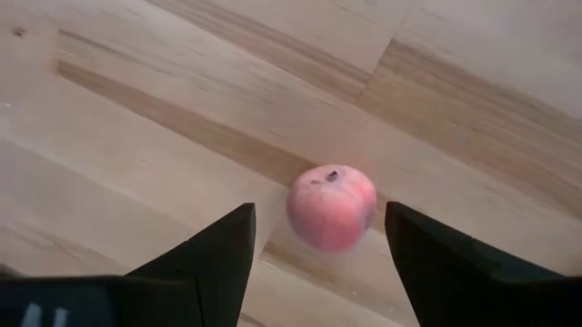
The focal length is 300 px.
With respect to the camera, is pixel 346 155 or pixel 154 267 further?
pixel 346 155

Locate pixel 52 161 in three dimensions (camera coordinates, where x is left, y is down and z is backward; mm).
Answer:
(121, -1, -145)

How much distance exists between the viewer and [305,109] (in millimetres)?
117

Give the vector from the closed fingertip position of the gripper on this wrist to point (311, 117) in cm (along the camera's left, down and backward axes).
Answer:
(0.5, -3.7, -0.9)

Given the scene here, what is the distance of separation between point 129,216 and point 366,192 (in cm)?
12.0

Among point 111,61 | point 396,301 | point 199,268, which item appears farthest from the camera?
point 396,301

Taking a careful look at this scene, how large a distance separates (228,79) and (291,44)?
0.03 metres

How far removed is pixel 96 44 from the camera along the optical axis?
119mm

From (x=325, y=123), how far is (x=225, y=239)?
62mm

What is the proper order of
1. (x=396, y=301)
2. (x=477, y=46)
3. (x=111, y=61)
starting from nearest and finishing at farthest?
(x=477, y=46) < (x=111, y=61) < (x=396, y=301)

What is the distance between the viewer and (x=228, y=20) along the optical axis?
4.27 inches

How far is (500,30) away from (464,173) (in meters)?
0.05

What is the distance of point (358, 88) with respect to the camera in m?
0.11

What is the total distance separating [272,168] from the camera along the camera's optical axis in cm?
12.9

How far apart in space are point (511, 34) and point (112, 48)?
0.483ft

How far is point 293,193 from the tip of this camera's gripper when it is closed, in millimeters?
14

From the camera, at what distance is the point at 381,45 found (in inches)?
4.10

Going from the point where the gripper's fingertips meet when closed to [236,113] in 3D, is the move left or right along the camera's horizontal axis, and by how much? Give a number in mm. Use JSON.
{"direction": "left", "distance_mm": 35}

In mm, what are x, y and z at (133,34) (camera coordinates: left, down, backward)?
(64, -51, -115)

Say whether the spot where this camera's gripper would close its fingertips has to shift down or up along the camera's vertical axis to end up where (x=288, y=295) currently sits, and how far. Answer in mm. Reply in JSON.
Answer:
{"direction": "down", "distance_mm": 51}

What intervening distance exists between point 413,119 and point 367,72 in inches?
0.99

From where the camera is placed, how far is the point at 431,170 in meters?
0.12

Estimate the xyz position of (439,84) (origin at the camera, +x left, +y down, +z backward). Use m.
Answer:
(-0.052, -0.029, -0.106)

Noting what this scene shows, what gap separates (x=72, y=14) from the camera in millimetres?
116

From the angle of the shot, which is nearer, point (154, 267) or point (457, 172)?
point (154, 267)

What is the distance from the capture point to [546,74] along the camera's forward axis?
0.10 m
